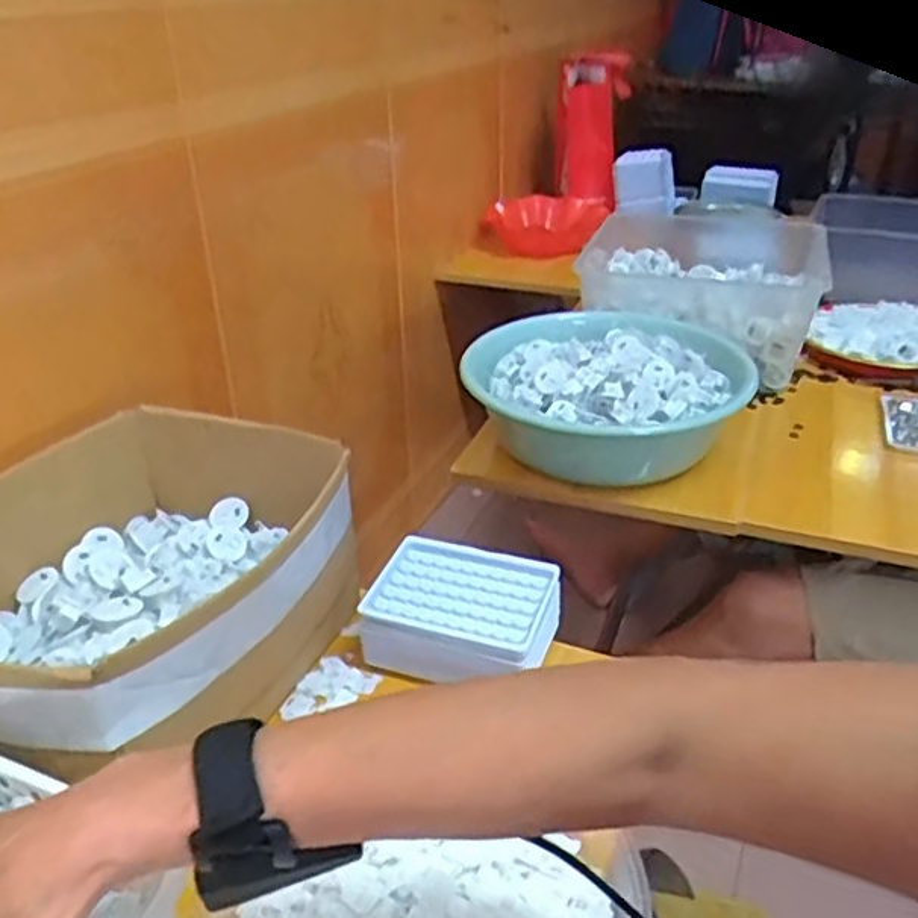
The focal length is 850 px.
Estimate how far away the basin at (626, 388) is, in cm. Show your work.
Endpoints: (458, 373), (758, 386)
Real span: about 32.2 cm
Span in pixels = sqrt((758 - 458)^2 + (386 - 373)^2) = 300 px
Depth = focal length * real span / span in pixels = 850 * 32.2 / 300 = 91.2 cm
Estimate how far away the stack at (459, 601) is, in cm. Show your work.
Endpoints: (357, 609), (561, 609)
Real span: about 15.8 cm
Span in pixels = 561 - 357 = 204 px
Depth = focal length * real span / span in pixels = 850 * 15.8 / 204 = 65.8 cm
